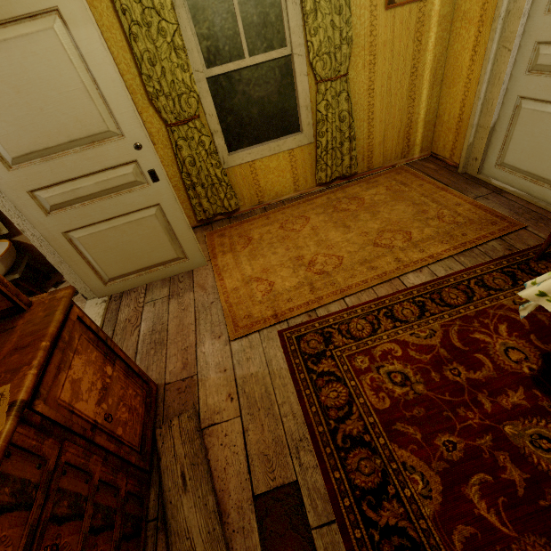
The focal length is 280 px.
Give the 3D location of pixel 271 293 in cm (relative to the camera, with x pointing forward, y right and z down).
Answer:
(241, -3, 15)

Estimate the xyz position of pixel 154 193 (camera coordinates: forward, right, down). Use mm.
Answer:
(2311, -983, -664)

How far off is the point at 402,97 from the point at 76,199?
133 inches

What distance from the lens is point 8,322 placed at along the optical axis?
126 centimetres

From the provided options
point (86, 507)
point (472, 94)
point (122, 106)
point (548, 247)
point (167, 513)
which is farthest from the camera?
point (472, 94)

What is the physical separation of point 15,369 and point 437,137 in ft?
14.2

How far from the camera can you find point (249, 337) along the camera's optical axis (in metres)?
2.13

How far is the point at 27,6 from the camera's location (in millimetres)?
1547

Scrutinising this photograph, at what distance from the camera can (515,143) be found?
265cm

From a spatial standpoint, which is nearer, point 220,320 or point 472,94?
point 220,320

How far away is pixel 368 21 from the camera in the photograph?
267cm

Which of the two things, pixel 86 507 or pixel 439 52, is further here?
pixel 439 52

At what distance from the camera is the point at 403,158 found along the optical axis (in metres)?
3.63

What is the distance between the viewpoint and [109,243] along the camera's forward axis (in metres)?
2.48

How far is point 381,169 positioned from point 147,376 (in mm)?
3475

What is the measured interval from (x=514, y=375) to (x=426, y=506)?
86cm

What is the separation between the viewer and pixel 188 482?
1469 millimetres

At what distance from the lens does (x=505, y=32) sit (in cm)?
241

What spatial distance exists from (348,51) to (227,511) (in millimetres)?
3615

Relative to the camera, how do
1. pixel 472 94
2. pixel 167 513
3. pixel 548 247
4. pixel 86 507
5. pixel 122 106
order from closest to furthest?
pixel 86 507 < pixel 167 513 < pixel 122 106 < pixel 548 247 < pixel 472 94

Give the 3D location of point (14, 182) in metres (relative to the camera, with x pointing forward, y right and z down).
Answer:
(2.03, -1.86, -0.67)

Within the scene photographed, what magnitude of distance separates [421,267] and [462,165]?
170 centimetres

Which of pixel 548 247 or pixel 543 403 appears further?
pixel 548 247
